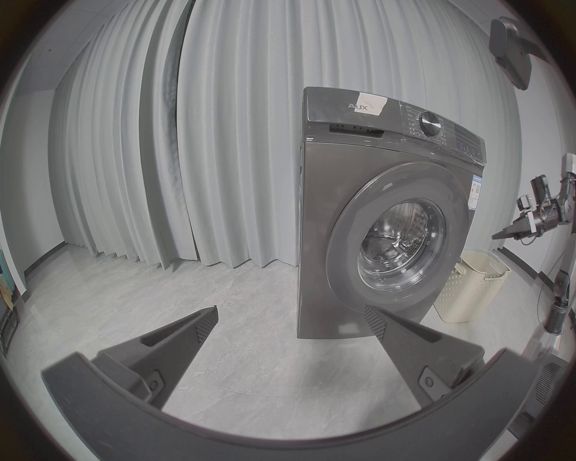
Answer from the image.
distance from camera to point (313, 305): 47.7cm.
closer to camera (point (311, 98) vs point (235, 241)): Point (311, 98).
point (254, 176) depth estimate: 81.8cm.
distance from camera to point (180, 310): 69.2cm.
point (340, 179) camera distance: 31.9cm.
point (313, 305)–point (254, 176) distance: 69.2cm.
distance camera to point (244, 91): 63.8cm.
